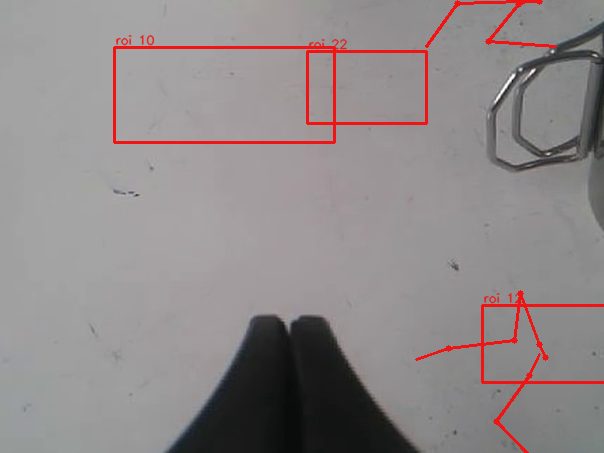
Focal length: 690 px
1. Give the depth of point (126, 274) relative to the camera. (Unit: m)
0.286m, roughly.
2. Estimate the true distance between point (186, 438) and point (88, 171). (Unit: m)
Around 0.268m.
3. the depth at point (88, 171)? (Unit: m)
About 0.328m from the camera.
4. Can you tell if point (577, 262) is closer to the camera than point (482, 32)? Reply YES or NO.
YES
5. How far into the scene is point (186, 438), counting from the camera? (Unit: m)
The depth is 0.080m.
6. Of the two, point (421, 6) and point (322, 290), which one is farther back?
Point (421, 6) is further.
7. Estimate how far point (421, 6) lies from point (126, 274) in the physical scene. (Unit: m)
approx 0.204m
